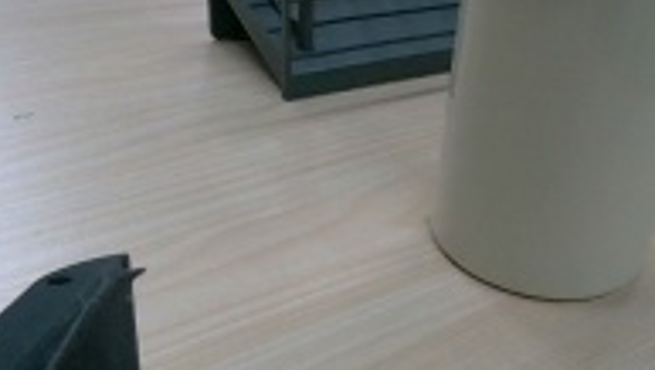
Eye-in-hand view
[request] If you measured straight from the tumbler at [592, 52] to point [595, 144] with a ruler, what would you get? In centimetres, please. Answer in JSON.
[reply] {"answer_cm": 2.8}
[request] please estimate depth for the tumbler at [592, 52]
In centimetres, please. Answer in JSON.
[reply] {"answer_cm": 20.1}
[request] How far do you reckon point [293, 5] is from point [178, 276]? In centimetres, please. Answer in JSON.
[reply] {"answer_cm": 20.4}
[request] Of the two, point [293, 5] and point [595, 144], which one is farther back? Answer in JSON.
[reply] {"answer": "point [293, 5]"}
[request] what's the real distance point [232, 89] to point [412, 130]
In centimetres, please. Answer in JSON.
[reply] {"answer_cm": 9.5}
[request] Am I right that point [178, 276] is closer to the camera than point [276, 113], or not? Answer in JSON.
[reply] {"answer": true}
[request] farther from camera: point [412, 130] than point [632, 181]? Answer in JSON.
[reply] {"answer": true}
